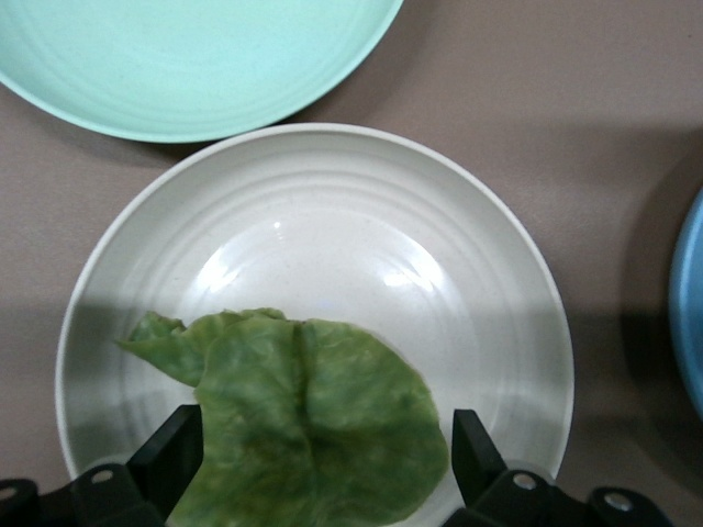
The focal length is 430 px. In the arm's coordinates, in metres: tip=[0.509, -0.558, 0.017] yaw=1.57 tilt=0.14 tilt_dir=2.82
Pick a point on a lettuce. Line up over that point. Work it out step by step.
Lettuce: at (321, 425)
Spot straight below the gripper: (328, 427)
Gap right in the picture ≈ -0.002 m
Gap up in the picture ≈ 0.000 m
Picture right, in the arm's axes = (cos(yaw), sin(yaw)) = (cos(1.57), sin(1.57)) = (0.001, 1.000)
Picture up, in the arm's axes = (-sin(yaw), cos(yaw)) = (-1.000, 0.001)
Move = gap right · picture right + gap up · picture up = -0.002 · (0.001, 1.000) + 0.000 · (-1.000, 0.001) = (0.000, -0.002) m
Goal = tip + move = (0.509, -0.558) + (0.000, -0.002) = (0.509, -0.560) m
Length of the move = √(0.000² + (-0.002)²) = 0.002 m
Lined up to begin with (within 0.02 m)? 0.002 < 0.02, so yes
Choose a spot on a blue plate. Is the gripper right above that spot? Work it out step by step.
Blue plate: at (687, 269)
Spot straight below the gripper: (328, 427)
Gap right in the picture ≈ 0.152 m
Gap up in the picture ≈ 0.059 m
Picture right, in the arm's axes = (cos(yaw), sin(yaw)) = (cos(1.57), sin(1.57)) = (0.001, 1.000)
Picture up, in the arm's axes = (-sin(yaw), cos(yaw)) = (-1.000, 0.001)
Move = gap right · picture right + gap up · picture up = 0.152 · (0.001, 1.000) + 0.059 · (-1.000, 0.001) = (-0.059, 0.152) m
Goal = tip + move = (0.509, -0.558) + (-0.059, 0.152) = (0.450, -0.406) m
Length of the move = √((-0.059)² + 0.152²) = 0.163 m
Lined up (within 0.02 m)? 0.163 ≥ 0.02, so no
